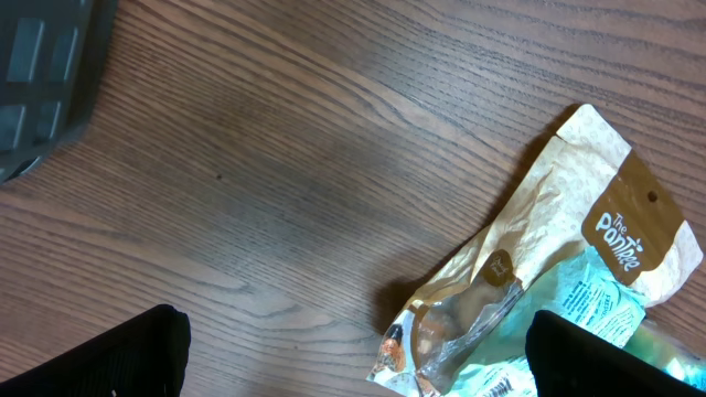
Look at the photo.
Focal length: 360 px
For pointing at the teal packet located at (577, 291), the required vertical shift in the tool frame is down.
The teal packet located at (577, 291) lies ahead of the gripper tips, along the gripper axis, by 85 millimetres.
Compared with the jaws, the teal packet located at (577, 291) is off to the right.
